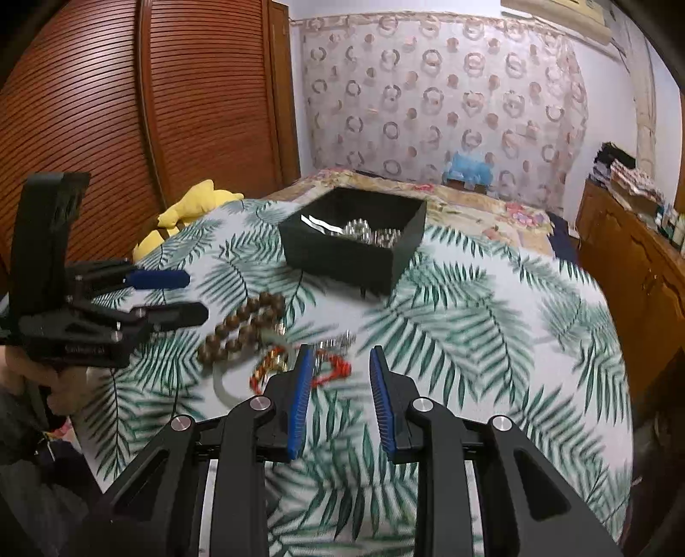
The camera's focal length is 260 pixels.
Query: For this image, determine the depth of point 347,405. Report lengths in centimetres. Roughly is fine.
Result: about 17 cm
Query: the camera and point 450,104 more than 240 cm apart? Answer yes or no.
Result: no
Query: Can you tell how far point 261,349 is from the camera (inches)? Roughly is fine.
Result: about 8 in
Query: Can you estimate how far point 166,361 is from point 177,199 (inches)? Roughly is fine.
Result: about 36 in
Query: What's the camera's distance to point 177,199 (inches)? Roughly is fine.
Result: about 34 in
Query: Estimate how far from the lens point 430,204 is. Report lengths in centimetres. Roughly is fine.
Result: about 114 cm
